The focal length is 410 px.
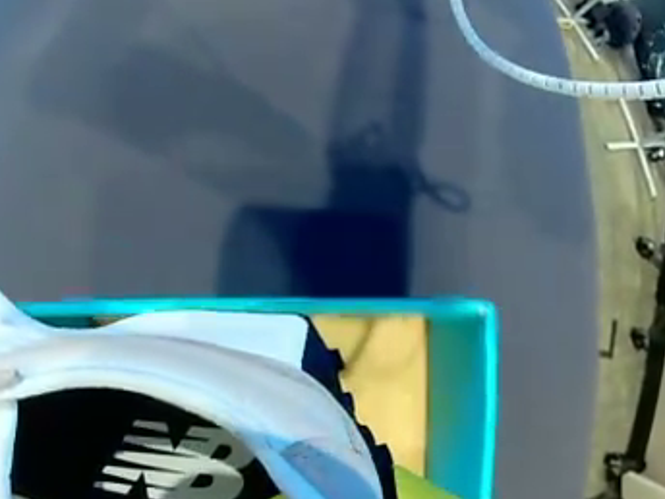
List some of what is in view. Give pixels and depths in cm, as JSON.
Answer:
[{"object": "box", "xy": [466, 399], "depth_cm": 30.1}]

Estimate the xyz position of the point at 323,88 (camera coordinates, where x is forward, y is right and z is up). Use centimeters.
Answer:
(44.1, -1.2, 18.4)

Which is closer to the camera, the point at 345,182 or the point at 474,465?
the point at 474,465

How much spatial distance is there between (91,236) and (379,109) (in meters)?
0.347

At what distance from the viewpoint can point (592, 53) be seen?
1446mm

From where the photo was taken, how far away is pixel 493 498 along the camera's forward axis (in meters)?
0.393

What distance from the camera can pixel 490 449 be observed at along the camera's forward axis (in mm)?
261

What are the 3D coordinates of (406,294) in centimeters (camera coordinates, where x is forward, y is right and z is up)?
(41.4, 7.6, -4.6)

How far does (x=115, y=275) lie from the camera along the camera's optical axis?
0.392 meters

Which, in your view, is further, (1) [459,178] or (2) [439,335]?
(1) [459,178]

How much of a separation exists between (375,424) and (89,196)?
0.400 metres

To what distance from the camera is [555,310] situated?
1.401 ft

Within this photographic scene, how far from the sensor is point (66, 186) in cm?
40.1

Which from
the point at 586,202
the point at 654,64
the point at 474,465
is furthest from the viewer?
the point at 654,64

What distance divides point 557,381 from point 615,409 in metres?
1.230

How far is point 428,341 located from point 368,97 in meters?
0.277

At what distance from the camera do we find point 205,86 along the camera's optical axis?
43.0cm

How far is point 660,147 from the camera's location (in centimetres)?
134.6
